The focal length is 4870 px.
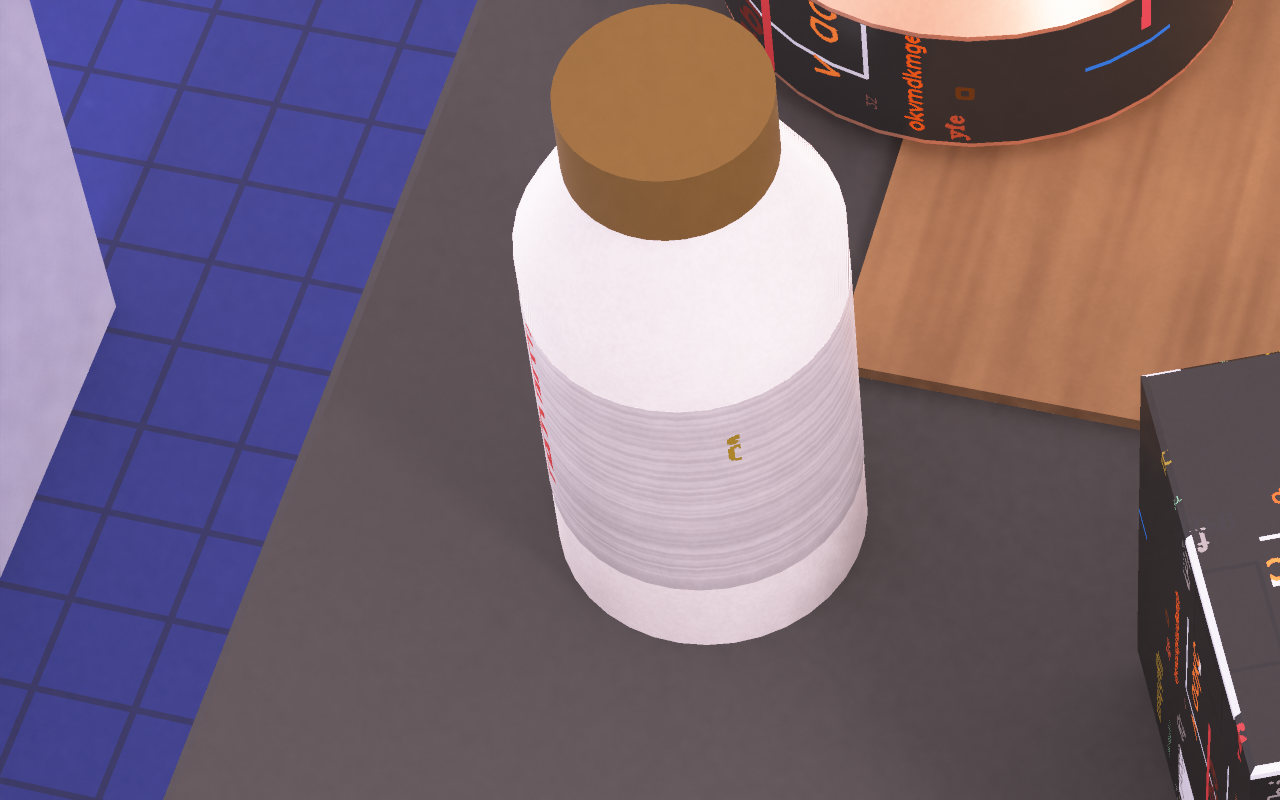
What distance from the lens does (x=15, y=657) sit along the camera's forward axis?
1615 millimetres

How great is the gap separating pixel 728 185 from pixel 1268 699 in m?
0.098

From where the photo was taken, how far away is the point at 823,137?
76.7 centimetres

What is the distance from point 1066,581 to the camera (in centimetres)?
71.6

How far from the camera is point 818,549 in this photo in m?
0.706

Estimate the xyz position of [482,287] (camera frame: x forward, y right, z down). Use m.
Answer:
(0.755, -0.024, -0.017)

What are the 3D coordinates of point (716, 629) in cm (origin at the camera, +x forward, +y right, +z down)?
(71.1, 1.1, 3.4)

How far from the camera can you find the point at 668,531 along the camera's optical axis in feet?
2.266

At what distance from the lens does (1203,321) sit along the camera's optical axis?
73.8 cm

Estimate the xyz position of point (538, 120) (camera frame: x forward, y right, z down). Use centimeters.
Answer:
(77.3, -1.6, -4.4)

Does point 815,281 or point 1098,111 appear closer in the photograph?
point 815,281

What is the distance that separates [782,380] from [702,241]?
0.093ft

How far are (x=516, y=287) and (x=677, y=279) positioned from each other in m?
0.107

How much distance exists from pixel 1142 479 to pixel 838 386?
46mm

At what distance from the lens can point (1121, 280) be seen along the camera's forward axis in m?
0.744

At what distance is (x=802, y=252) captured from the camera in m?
0.658

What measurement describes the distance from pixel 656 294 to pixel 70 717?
3.195 ft

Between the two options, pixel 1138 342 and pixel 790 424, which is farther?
pixel 1138 342

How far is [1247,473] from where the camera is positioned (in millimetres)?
637
